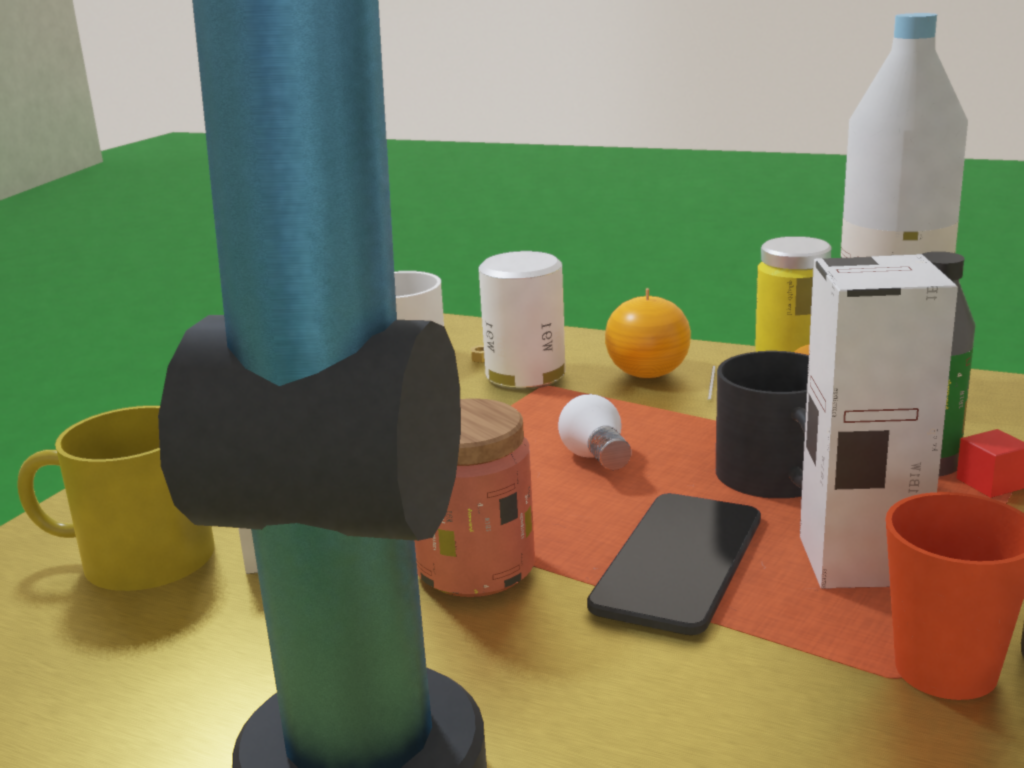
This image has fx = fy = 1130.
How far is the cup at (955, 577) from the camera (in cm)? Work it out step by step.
Actual size ~ 10.9 cm
Edge pixels: (955, 492), (955, 699)
Size in pixels = 699 - 492 = 207 px
Depth = focal length * actual size / size in pixels = 1130 * 10.9 / 207 = 59.5 cm
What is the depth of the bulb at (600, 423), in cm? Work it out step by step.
Actual size ~ 4.6 cm
Edge pixels: (585, 456), (611, 403)
Size in pixels = sqrt((611 - 585)**2 + (456 - 403)**2) = 59 px
Depth = focal length * actual size / size in pixels = 1130 * 4.6 / 59 = 88.1 cm
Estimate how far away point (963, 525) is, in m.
0.621
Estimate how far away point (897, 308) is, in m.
0.630
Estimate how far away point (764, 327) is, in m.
1.001
